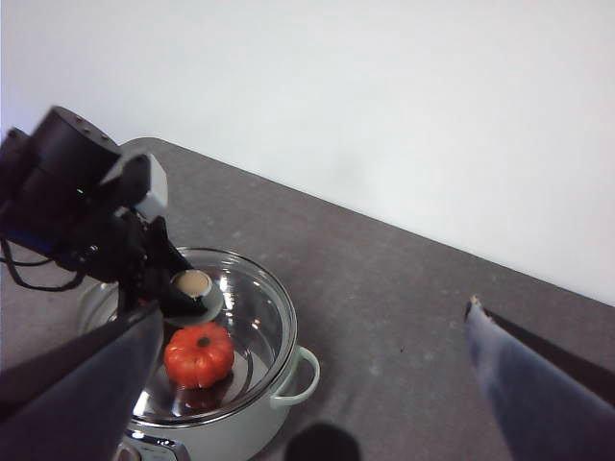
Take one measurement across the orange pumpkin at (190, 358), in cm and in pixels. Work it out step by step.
True span ≈ 7.8 cm
Opposite edges: (165, 364), (233, 349)
Span in pixels = sqrt((233 - 165)^2 + (364 - 349)^2) = 70 px
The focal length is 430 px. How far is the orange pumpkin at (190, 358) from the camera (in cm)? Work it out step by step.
Depth = focal length * true span / span in pixels = 430 * 7.8 / 70 = 47.9 cm
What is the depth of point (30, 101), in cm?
125.1
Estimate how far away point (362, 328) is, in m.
0.683
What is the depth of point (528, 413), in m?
0.099
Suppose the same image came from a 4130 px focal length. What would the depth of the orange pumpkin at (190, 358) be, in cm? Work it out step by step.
Depth = focal length * true span / span in pixels = 4130 * 7.8 / 70 = 460.2 cm
